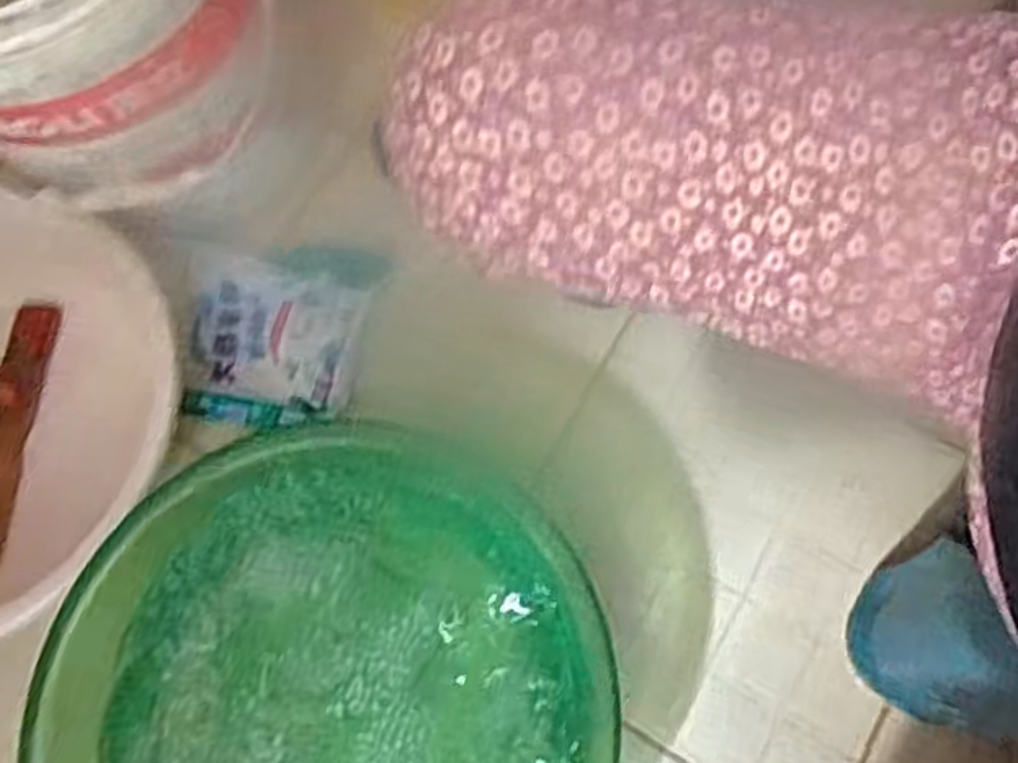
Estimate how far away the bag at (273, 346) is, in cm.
84.2
